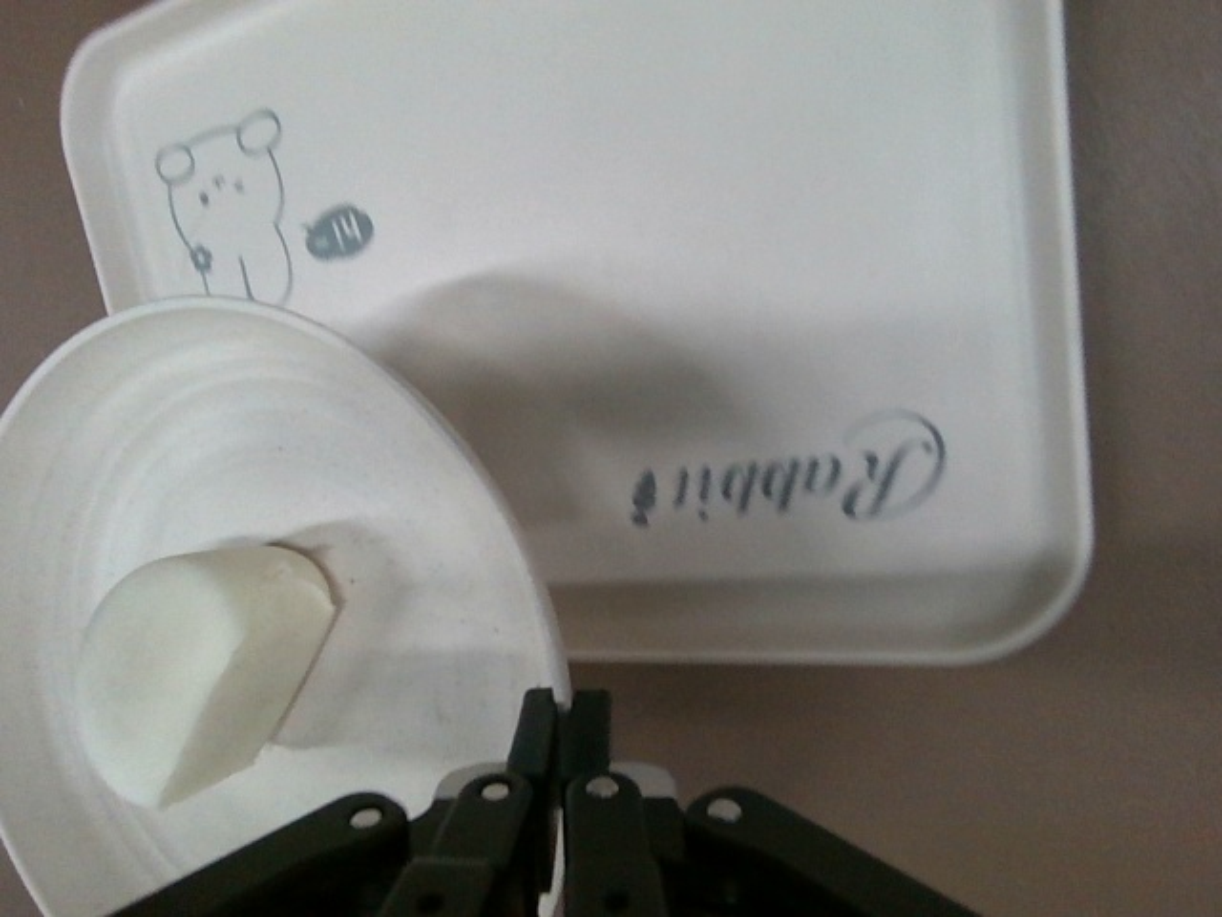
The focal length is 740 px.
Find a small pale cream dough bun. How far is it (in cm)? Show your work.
Pixel: (201, 648)
Edges: (96, 613), (283, 713)
Span in the image = sqrt((283 - 96)^2 + (713 - 613)^2) = 212 px
True span: about 5.1 cm
Depth = focal length * true span / span in the image = 740 * 5.1 / 212 = 17.8 cm
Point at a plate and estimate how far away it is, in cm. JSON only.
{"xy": [201, 425], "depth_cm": 20.4}
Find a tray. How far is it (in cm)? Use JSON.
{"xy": [718, 266], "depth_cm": 19.5}
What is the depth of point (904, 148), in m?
0.173
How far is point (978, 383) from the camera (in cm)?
17.9
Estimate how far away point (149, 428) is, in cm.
20.7
